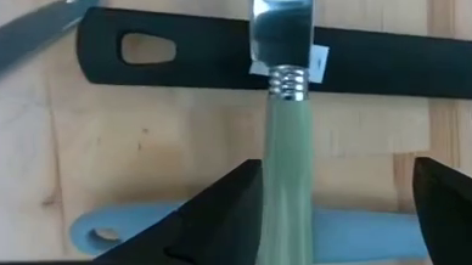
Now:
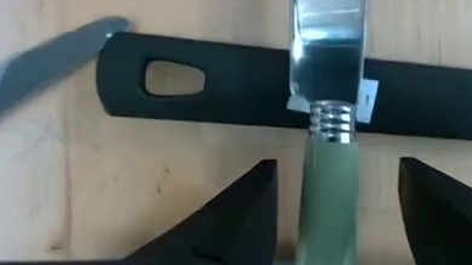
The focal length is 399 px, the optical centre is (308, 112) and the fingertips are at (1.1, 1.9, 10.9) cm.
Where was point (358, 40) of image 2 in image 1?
[309, 8]
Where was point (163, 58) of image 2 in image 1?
[137, 31]
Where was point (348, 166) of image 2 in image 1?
[301, 120]
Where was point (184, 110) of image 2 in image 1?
[158, 76]
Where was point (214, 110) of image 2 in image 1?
[185, 76]
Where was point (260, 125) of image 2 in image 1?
[226, 88]
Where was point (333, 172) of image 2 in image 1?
[292, 129]
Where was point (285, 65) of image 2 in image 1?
[245, 34]
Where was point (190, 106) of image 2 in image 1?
[163, 73]
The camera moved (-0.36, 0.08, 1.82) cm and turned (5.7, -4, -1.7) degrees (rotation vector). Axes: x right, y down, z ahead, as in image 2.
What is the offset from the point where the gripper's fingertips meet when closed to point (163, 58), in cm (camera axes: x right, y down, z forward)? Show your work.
Same point in image 1: (137, 31)
Lens distortion: small, but the parallax is too slight for a reliable depth
Estimated depth ≈ 11.2 cm
Right of the camera = (x - centre x) * depth / focal length = (163 - 308) * 11.2 / 399 = -4.1 cm
Down from the camera = (y - centre y) * depth / focal length = (58 - 112) * 11.2 / 399 = -1.5 cm
Offset = (right, down, depth) - fingertips = (-4.1, -1.5, 11.2) - (1.1, 1.9, 10.9) = (-5.2, -3.4, 0.3) cm
Is that point where the fingertips would close? no
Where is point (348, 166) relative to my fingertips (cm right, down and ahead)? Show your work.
Same point in image 1: (301, 120)
Lens distortion: small
Without the rotation = (301, 120) rotated by (-5.7, 4, 1.7) degrees = (328, 160)
Shift in x = 328 - 348 = -20 px
Pixels from centre = 328 - 308 = 20 px
Depth = (focal length * move right - pixels from centre * move ahead) / shift = (399 * (-0.36) - 20 * 1.82) / (-20) = (-143.64 - 36.4) / (-20) = -180.04 / (-20) = 9.0 cm
Right of the camera = (x - centre x) * depth / focal length = (348 - 308) * 9.0 / 399 = 0.9 cm
Down from the camera = (y - centre y) * depth / focal length = (166 - 112) * 9.0 / 399 = 1.2 cm
Offset = (right, down, depth) - fingertips = (0.9, 1.2, 9.0) - (1.1, 1.9, 10.9) = (-0.2, -0.7, -1.9) cm
Is that point where the fingertips would close? maybe
